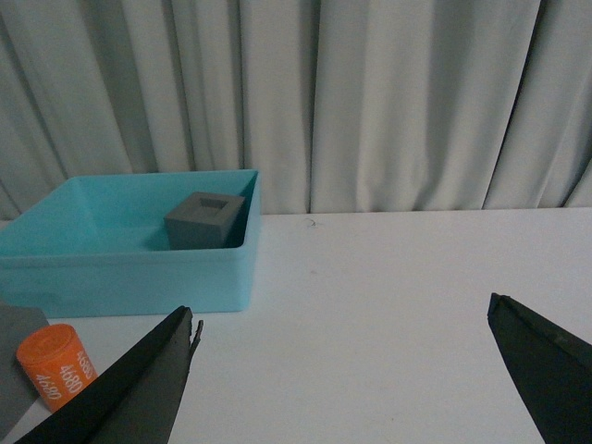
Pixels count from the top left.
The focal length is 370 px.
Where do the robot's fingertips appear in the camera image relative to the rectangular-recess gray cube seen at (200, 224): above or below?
Below

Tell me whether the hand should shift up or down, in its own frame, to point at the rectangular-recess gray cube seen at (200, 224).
Down

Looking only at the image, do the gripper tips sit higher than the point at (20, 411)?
Yes

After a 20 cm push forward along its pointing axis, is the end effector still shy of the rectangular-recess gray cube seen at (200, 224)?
Yes

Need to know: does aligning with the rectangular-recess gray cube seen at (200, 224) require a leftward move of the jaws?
Yes

